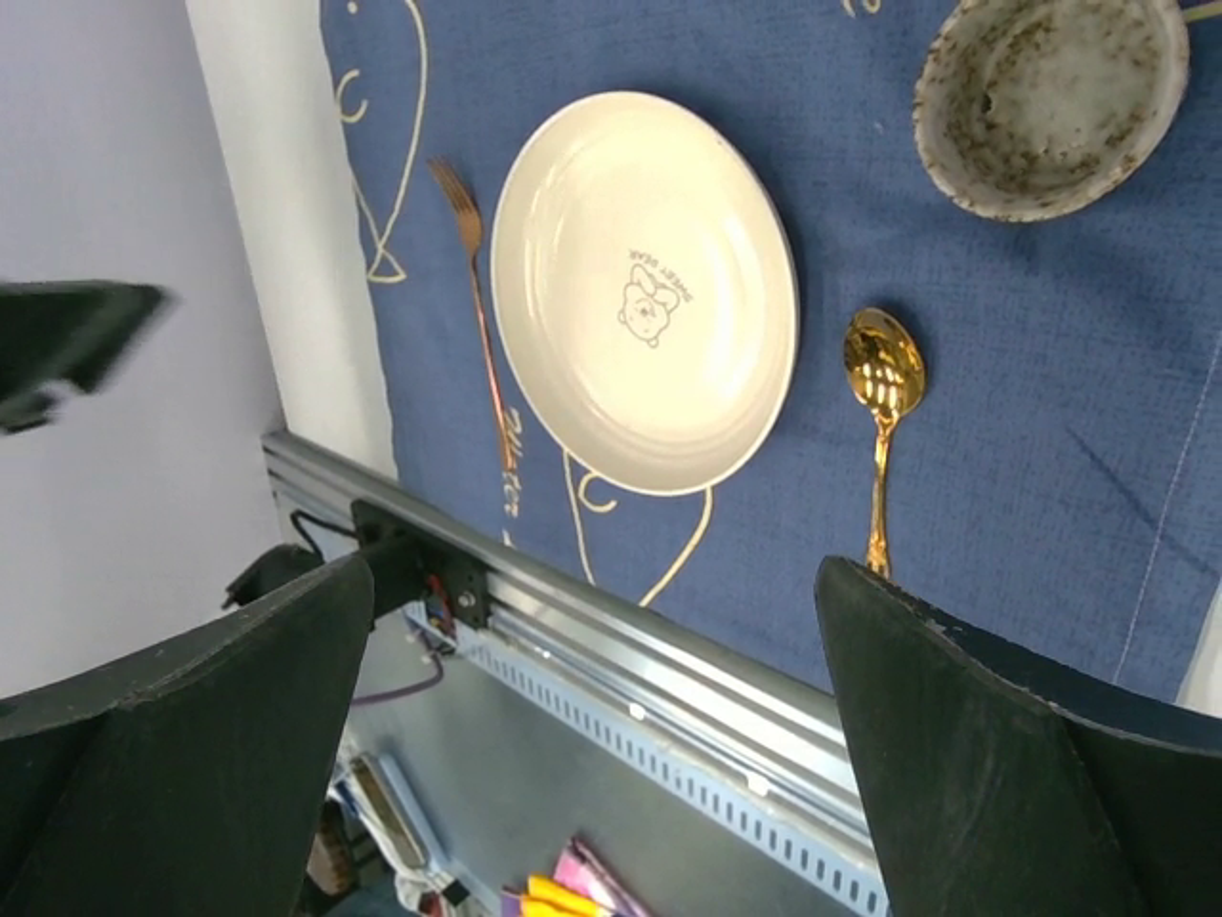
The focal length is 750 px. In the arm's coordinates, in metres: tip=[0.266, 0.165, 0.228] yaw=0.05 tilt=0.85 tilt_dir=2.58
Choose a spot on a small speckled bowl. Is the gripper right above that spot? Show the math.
Small speckled bowl: at (1051, 98)
Spot straight below the gripper: (959, 357)
Offset right in the image ≈ 0.013 m
Offset up in the image ≈ 0.091 m
Image right, in the arm's axes = (cos(yaw), sin(yaw)) = (cos(0.05), sin(0.05)) = (0.999, 0.050)
Image up, in the arm's axes = (-sin(yaw), cos(yaw)) = (-0.050, 0.999)
Move = offset right × image right + offset up × image up = 0.013 × (0.999, 0.050) + 0.091 × (-0.050, 0.999) = (0.008, 0.092) m
New position = tip + move = (0.266, 0.165) + (0.008, 0.092) = (0.274, 0.257) m
Length of the move = √(0.008² + 0.092²) = 0.092 m
Lined up (within 0.02 m)? 0.092 ≥ 0.02, so no
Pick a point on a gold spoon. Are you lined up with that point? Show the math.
Gold spoon: at (883, 411)
Spot straight below the gripper: (959, 357)
Offset right in the image ≈ -0.027 m
Offset up in the image ≈ -0.030 m
Image right, in the arm's axes = (cos(yaw), sin(yaw)) = (cos(0.05), sin(0.05)) = (0.999, 0.050)
Image up, in the arm's axes = (-sin(yaw), cos(yaw)) = (-0.050, 0.999)
Move = offset right × image right + offset up × image up = -0.027 × (0.999, 0.050) + (-0.030) × (-0.050, 0.999) = (-0.025, -0.031) m
New position = tip + move = (0.266, 0.165) + (-0.025, -0.031) = (0.241, 0.134) m
Length of the move = √((-0.025)² + (-0.031)²) = 0.040 m
Lined up (within 0.02 m)? 0.040 ≥ 0.02, so no
